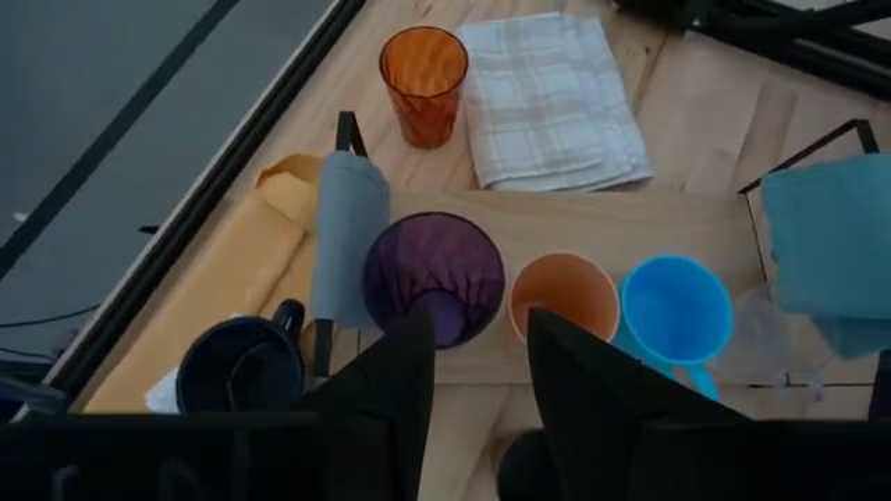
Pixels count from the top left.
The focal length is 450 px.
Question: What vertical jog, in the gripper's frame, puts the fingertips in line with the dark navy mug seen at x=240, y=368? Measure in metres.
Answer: down 0.205 metres

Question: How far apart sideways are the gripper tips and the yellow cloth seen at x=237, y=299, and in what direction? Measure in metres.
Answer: left 0.234 metres

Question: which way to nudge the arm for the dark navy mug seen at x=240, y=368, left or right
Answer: left

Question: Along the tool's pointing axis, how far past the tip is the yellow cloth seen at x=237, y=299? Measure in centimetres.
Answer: 33.2 centimetres

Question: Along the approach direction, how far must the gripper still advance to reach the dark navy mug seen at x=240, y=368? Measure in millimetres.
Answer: 288 millimetres

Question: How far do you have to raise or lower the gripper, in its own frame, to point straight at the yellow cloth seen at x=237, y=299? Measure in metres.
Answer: down 0.151 metres

